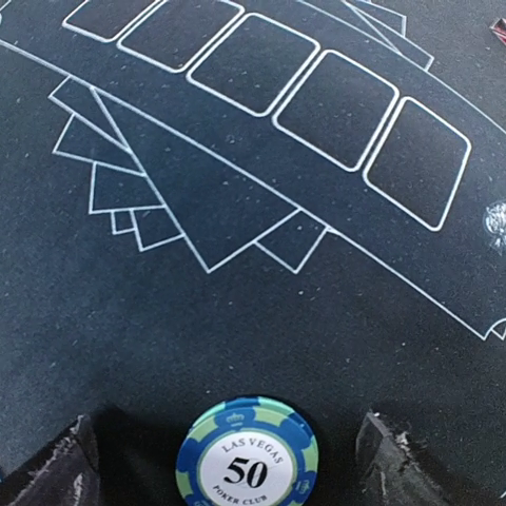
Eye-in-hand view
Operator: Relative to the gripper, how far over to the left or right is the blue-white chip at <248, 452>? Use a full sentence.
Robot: The lateral move that lines the hand up with the blue-white chip at <248, 452> is 5 millimeters right.
